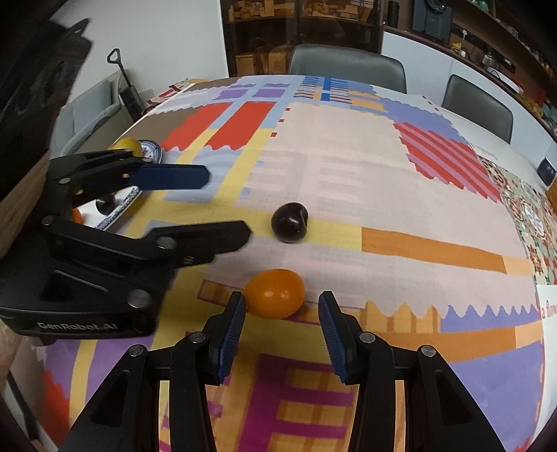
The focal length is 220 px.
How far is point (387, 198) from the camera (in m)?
0.19
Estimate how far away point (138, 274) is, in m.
0.06
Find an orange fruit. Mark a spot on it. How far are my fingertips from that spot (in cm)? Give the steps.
Where the fingertips would meet: pixel (283, 299), depth ≈ 12.9 cm
Orange fruit: pixel (273, 294), depth ≈ 11.7 cm
Ahead = object depth − fingertip depth = 11.7 − 12.9 = -1.2 cm
Right of the fingertips ≈ -0.6 cm
Down from the fingertips ≈ -0.6 cm
Total distance = √(ahead² + right² + down²) = √((-1.2)² + (-0.6)² + (-0.6)²) = 1.5 cm
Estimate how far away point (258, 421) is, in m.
0.10
